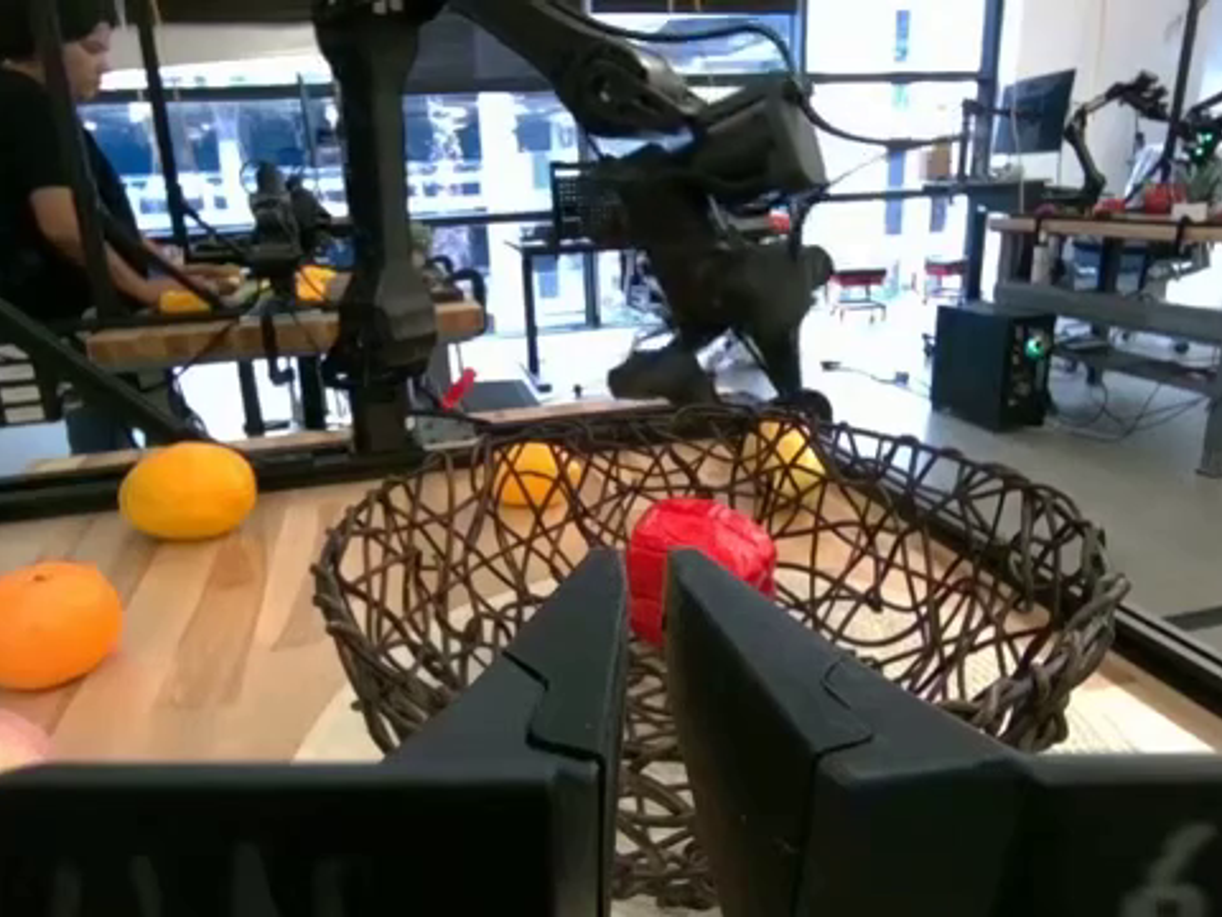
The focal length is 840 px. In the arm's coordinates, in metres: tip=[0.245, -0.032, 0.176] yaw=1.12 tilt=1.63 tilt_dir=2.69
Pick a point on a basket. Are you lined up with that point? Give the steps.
Basket: pixel (945, 571)
Spot straight below the gripper: below the picture
Error right in the picture ≈ 0.190 m
Error up in the picture ≈ 0.337 m
Picture right, in the arm's axes = (cos(yaw), sin(yaw)) = (cos(1.12), sin(1.12)) = (0.436, 0.900)
Picture up, in the arm's axes = (-sin(yaw), cos(yaw)) = (-0.900, 0.436)
Move = error right · picture right + error up · picture up = 0.190 · (0.436, 0.900) + 0.337 · (-0.900, 0.436) = (-0.220, 0.318) m
Goal = tip + move = (0.245, -0.032) + (-0.220, 0.318) = (0.025, 0.286) m
Distance to move = √((-0.220)² + 0.318²) = 0.387 m
Lined up (within 0.02 m)? 0.387 ≥ 0.02, so no
